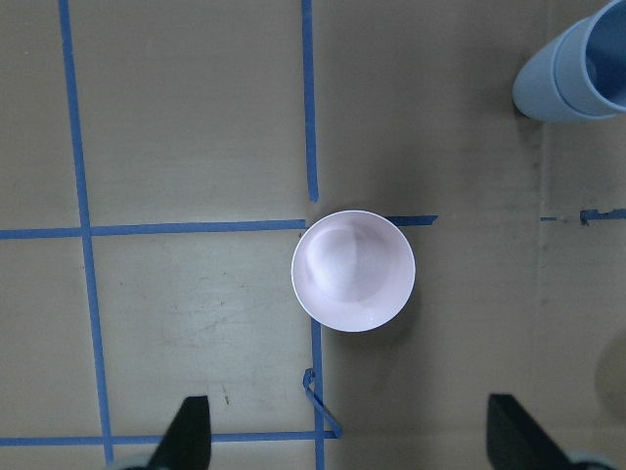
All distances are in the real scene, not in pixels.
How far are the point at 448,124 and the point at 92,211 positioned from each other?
0.377 m

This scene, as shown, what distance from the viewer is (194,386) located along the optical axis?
49.9cm

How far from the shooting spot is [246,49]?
0.447 meters

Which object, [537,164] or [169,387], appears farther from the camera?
[169,387]

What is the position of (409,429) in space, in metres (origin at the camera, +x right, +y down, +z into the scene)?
(0.103, 0.218, 0.506)

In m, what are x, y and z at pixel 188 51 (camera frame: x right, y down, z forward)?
(-0.128, -0.181, 0.447)

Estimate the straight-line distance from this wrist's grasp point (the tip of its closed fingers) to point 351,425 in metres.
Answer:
0.379

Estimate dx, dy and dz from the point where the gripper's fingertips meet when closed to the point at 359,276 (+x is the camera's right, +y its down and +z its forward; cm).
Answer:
(3.3, -1.4, 31.8)

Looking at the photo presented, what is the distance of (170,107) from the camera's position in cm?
45.5

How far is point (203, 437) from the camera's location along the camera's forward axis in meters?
0.138

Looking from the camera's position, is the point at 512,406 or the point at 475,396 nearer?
the point at 512,406

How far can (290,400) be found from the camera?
501 millimetres

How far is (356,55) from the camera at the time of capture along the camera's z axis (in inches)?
17.63

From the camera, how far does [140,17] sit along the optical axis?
44.3 centimetres

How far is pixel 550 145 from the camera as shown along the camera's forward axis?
1.509 ft

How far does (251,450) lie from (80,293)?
25.6 cm

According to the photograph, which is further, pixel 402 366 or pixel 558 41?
pixel 402 366

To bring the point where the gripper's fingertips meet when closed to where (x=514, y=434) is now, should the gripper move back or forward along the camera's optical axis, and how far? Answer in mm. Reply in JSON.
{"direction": "back", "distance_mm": 36}

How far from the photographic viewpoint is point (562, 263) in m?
0.478

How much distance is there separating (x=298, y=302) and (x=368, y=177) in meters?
0.151

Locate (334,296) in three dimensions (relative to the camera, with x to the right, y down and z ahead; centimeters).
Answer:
(1.8, 6.6, 48.0)

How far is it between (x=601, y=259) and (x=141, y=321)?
19.47 inches

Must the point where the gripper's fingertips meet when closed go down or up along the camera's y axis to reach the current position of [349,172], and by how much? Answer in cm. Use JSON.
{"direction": "up", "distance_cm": 12.2}

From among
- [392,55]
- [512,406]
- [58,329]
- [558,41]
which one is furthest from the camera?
[58,329]

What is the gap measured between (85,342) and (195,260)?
6.01 inches

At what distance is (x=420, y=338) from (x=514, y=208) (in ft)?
0.555

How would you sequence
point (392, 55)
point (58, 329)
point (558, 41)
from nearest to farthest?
point (558, 41), point (392, 55), point (58, 329)
